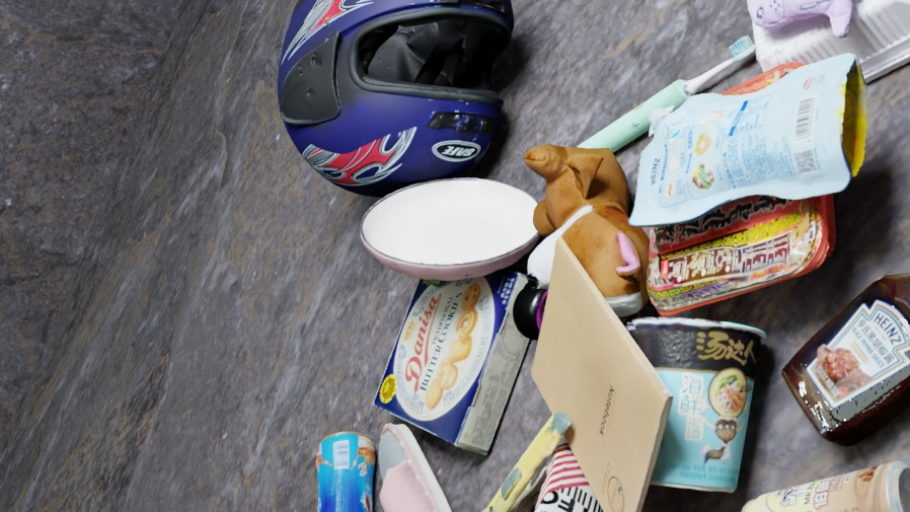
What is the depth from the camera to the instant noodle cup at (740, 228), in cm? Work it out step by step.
Edges: (799, 64), (659, 314)
Real span across the view ≈ 23.0 cm
Span in pixels = √((799 − 659)² + (314 − 64)²) = 287 px
Focal length ≈ 930 px
Distance = focal length × real span / span in pixels = 930 × 23.0 / 287 = 74.5 cm
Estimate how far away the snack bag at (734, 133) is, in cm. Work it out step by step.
Edges: (639, 163), (866, 117)
Real span across the view ≈ 17.3 cm
Span in pixels = √((866 − 639)² + (163 − 117)²) = 232 px
Distance = focal length × real span / span in pixels = 930 × 17.3 / 232 = 69.3 cm
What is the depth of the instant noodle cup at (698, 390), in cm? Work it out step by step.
Edges: (694, 318), (694, 490)
Real span across the view ≈ 13.0 cm
Span in pixels = 490 − 318 = 172 px
Distance = focal length × real span / span in pixels = 930 × 13.0 / 172 = 70.3 cm
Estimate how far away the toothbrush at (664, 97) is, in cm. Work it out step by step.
Edges: (588, 149), (752, 41)
Real span across the view ≈ 19.1 cm
Span in pixels = √((752 − 588)² + (149 − 41)²) = 196 px
Distance = focal length × real span / span in pixels = 930 × 19.1 / 196 = 90.6 cm
